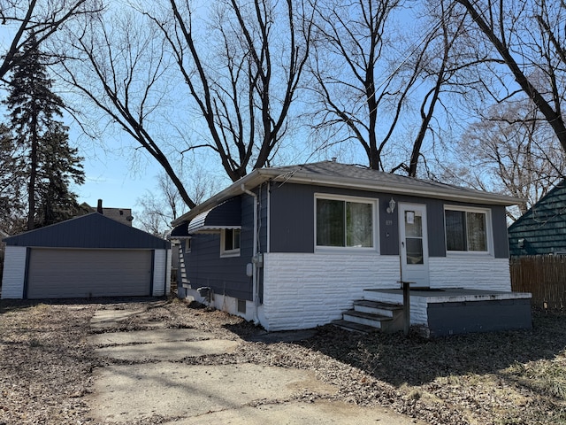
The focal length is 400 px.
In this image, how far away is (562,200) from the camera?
45.5 feet

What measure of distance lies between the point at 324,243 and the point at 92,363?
15.2 ft

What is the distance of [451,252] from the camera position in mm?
9828

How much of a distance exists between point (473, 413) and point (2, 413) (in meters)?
4.23

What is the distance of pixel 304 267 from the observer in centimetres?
790

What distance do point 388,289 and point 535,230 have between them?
30.8 feet

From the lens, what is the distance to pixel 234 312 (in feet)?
31.7

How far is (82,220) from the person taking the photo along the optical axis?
1673cm

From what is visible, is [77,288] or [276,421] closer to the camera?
[276,421]

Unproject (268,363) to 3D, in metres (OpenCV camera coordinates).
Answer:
(-0.20, 2.04, 5.45)

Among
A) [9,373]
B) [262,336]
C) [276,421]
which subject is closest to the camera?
[276,421]

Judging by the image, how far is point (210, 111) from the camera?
1780 centimetres

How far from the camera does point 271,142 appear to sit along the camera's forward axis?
18.8 meters

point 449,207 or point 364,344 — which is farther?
point 449,207

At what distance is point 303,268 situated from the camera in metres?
7.89

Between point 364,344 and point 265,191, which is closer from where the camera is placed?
point 364,344

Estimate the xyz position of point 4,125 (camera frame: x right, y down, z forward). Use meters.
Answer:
(-16.03, -5.02, 23.23)

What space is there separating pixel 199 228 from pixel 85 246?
9927mm

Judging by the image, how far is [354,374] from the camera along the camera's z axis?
482 centimetres

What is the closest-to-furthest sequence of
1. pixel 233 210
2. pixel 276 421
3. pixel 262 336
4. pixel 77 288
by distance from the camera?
pixel 276 421, pixel 262 336, pixel 233 210, pixel 77 288

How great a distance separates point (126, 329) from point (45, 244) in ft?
33.1

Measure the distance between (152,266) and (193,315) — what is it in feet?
27.0

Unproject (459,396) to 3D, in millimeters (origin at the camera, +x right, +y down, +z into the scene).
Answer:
(1776, 1847, 4059)
